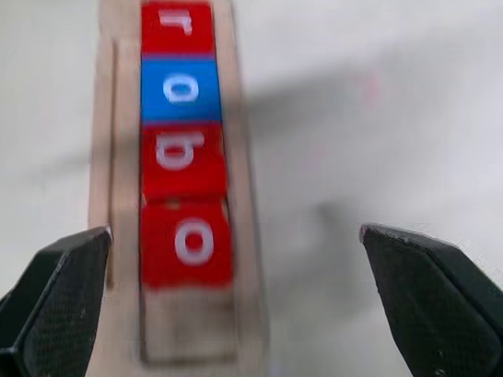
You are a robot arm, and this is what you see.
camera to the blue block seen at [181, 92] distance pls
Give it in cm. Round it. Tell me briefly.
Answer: The distance between the lens and the blue block seen at [181, 92] is 14 centimetres.
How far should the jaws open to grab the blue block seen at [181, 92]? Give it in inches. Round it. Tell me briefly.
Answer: The estimated width of the blue block seen at [181, 92] is 1 inch.
